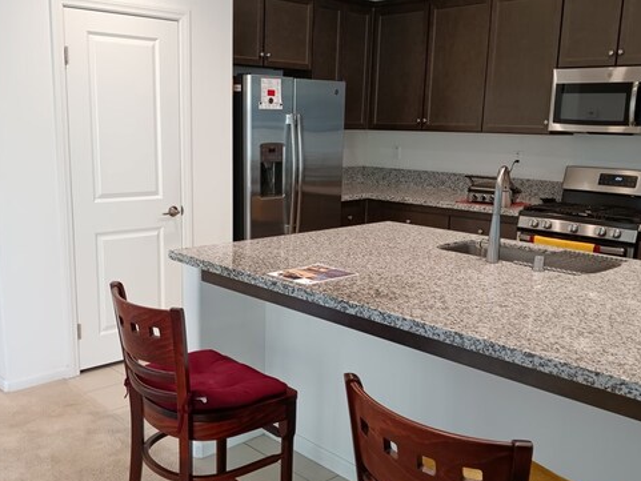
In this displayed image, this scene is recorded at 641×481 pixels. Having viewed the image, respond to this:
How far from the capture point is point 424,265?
231cm

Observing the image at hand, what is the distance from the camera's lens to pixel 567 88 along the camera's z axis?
424 centimetres

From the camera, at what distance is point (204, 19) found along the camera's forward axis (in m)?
3.96

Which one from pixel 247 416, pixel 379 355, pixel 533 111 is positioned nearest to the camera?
pixel 247 416

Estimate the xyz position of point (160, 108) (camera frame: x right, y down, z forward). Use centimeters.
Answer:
(-93, -77, 384)

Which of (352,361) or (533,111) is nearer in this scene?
(352,361)

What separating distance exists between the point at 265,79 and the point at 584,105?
6.44 feet

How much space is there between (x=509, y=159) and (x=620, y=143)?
2.56 feet

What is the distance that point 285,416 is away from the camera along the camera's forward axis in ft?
6.58

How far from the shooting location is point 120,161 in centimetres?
371

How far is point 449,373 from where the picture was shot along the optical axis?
220 cm

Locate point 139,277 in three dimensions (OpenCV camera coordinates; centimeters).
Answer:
(-109, 22, 390)

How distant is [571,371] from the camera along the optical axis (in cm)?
141

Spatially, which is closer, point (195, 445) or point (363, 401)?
point (363, 401)

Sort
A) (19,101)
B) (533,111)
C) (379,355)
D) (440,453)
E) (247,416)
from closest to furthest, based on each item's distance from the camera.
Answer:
(440,453)
(247,416)
(379,355)
(19,101)
(533,111)

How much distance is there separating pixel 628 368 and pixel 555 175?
140 inches

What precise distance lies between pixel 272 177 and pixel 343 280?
7.78ft

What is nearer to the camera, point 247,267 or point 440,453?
point 440,453

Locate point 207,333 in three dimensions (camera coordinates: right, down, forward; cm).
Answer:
(-47, 38, 268)

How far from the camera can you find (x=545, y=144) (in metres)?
4.76

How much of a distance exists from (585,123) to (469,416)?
104 inches

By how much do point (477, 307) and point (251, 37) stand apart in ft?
10.6

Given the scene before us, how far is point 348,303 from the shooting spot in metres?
1.83
